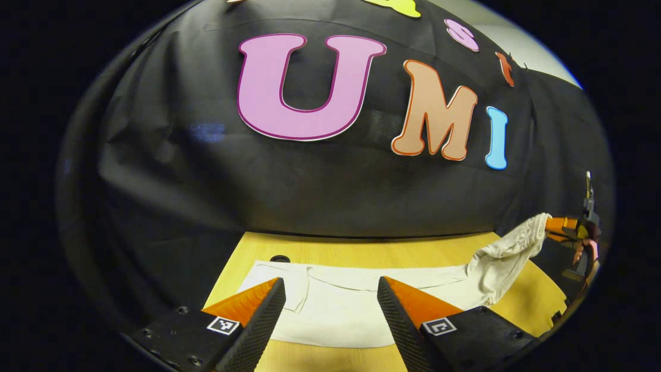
Depth-wise, which is further back, the surface at (383,176) or the surface at (310,279)?
The surface at (383,176).
Is the surface at (242,224) nearer the camera than the surface at (244,101) is? Write 1 for yes and 0 for no.
0
What is the depth separation between the surface at (320,277) and the surface at (413,208), the farther of the two? Answer in cm.
Roughly 14 cm.
Estimate the distance between the camera and the surface at (177,170). Answer in cm.
Roughly 37 cm.
Taking depth into account, what's the distance between the surface at (310,279) and the surface at (320,277)? Answer in cm.
Roughly 2 cm.
